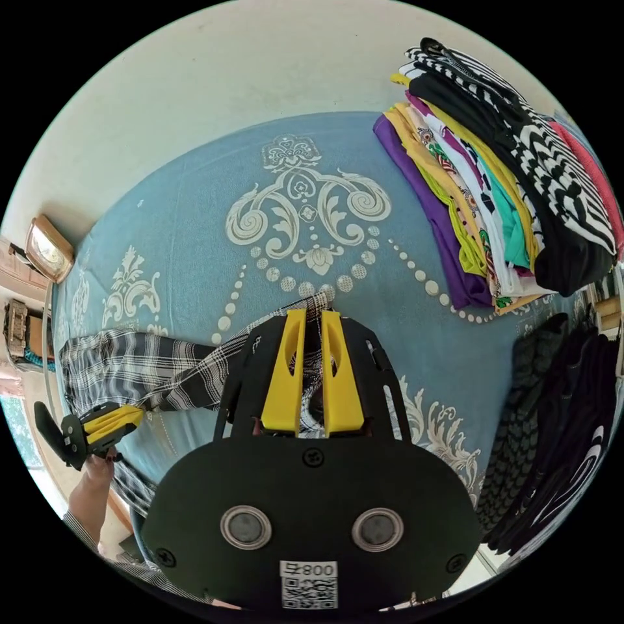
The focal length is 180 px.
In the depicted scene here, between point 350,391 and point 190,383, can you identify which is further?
point 190,383

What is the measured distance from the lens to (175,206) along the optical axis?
0.223m

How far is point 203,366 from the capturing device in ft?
0.535

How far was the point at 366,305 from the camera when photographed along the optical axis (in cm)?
17.5

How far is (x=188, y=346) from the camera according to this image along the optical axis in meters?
0.181

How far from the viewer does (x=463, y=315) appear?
163 millimetres

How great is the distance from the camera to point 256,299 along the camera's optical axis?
0.187 m

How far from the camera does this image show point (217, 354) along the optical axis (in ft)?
0.544

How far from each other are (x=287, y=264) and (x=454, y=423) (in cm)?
25.8

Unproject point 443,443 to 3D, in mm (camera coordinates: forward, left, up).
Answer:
(139, -145, -140)

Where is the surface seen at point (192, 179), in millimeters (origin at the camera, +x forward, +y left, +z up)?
(230, 218, 248)

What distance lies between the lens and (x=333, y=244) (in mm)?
189

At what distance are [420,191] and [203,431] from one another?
0.396 m

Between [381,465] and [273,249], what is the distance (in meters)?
0.205

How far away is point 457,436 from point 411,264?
206 millimetres

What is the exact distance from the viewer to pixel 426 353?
0.529 feet

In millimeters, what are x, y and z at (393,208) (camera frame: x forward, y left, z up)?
(190, -101, 134)

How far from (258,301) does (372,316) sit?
118 mm

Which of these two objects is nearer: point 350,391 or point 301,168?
point 350,391

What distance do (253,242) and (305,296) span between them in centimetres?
9.4
